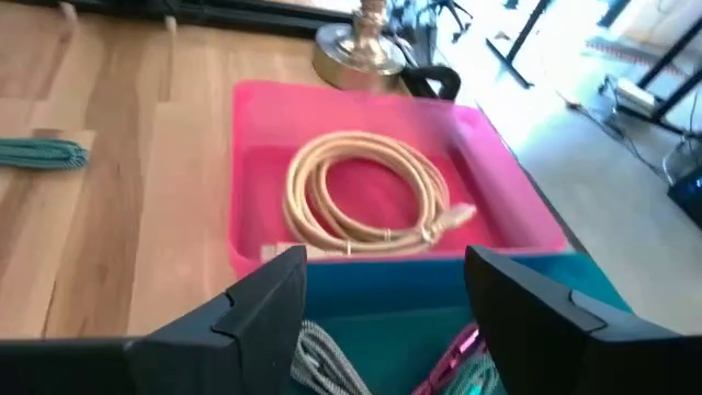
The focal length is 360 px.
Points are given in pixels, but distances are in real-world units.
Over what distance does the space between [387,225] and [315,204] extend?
0.236 ft

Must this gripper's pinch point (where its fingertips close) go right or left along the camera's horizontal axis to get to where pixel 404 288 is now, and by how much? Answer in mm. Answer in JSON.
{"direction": "right", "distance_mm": 22}

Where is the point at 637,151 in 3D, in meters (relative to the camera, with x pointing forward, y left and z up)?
(2.465, -1.952, 0.324)

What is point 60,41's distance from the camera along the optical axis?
1.261ft

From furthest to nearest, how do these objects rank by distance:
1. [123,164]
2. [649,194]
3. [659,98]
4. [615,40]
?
[615,40] → [659,98] → [649,194] → [123,164]

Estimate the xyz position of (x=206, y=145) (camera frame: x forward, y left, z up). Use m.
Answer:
(0.341, 0.145, 0.051)

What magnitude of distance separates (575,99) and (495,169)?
2.92 metres

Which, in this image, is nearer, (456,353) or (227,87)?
(456,353)

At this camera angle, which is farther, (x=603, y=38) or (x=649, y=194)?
(x=603, y=38)

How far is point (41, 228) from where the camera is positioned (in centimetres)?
24.7

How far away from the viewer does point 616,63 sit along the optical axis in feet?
11.36

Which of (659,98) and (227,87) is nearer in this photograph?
(227,87)

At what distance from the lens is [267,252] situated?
237mm

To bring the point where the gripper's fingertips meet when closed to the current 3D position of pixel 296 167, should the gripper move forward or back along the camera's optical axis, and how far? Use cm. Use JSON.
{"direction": "forward", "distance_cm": 18.0}

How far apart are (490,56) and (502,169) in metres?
3.03

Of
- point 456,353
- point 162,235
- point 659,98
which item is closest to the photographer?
point 456,353

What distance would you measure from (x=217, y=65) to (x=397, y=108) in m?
0.23

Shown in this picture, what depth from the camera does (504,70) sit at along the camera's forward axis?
2842 mm

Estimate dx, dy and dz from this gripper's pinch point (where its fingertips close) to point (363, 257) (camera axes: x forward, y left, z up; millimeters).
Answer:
(112, 7, -18)

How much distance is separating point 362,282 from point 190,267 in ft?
0.42

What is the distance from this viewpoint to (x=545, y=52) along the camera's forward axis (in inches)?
128.69

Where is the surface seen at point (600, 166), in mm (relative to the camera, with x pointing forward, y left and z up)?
(2219, -1520, 202)

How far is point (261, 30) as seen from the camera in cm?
50.7

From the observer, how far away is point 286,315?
83mm

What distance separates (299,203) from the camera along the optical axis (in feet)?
0.90

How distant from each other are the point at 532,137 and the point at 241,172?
2.30 metres

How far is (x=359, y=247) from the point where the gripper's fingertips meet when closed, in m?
0.15
